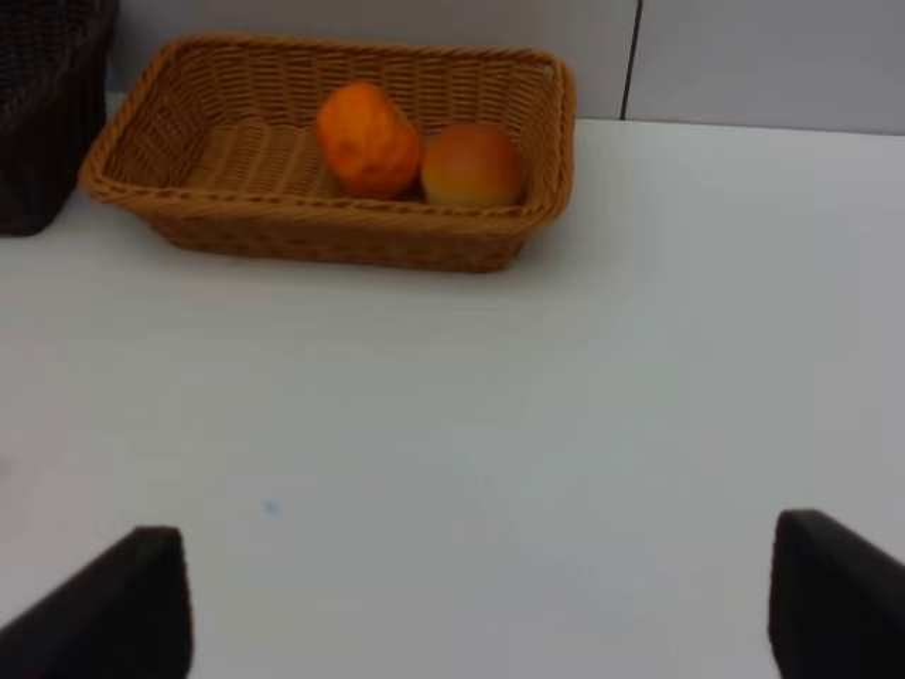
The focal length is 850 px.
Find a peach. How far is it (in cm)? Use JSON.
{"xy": [470, 163], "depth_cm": 49.1}
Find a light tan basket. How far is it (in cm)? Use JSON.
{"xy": [226, 157], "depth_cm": 57.6}
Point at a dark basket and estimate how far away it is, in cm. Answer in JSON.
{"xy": [50, 101], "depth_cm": 49.6}
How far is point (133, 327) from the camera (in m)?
0.477
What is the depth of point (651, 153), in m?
0.582
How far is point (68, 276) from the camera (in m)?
0.507
